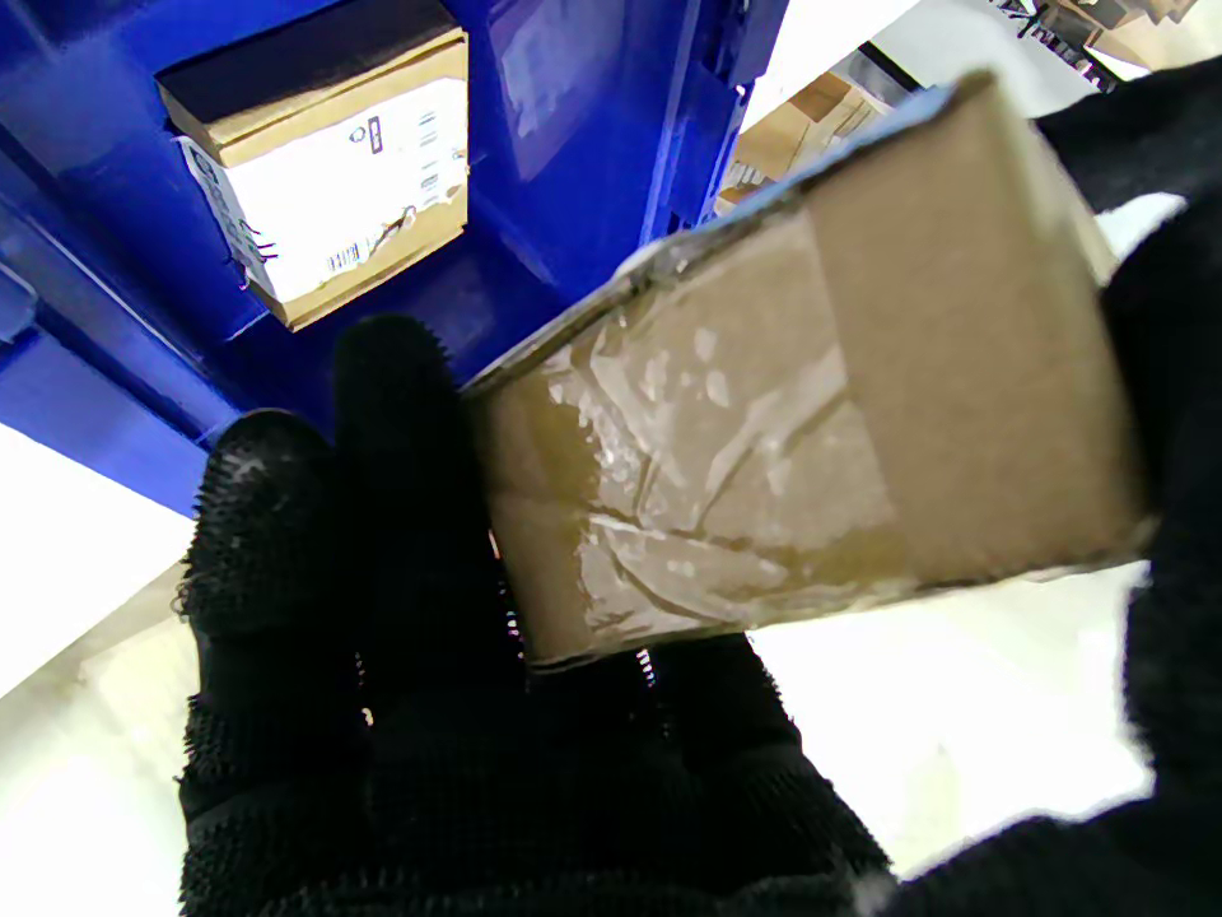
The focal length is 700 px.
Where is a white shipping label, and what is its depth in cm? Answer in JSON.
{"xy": [312, 201], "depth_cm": 27.4}
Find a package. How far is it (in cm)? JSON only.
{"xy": [318, 112], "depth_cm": 24.7}
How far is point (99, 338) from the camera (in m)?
0.119
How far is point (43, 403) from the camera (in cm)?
10.6
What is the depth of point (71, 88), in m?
0.210
